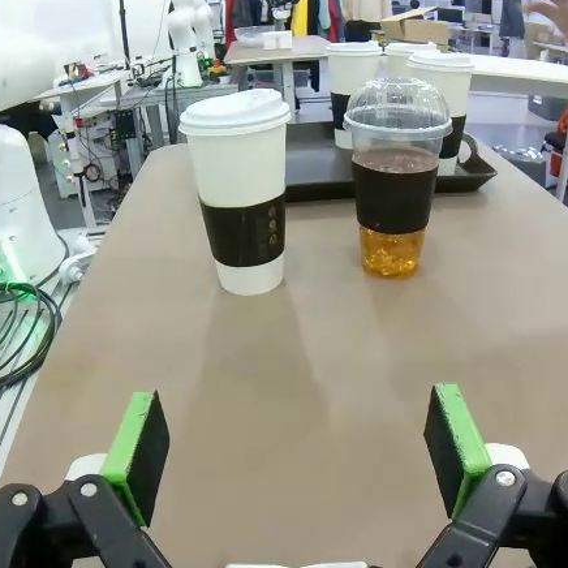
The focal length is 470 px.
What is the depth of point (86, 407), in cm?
30.7
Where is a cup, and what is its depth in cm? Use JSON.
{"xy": [235, 132], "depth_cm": 32.7}
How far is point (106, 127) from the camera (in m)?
2.826
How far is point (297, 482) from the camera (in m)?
0.256
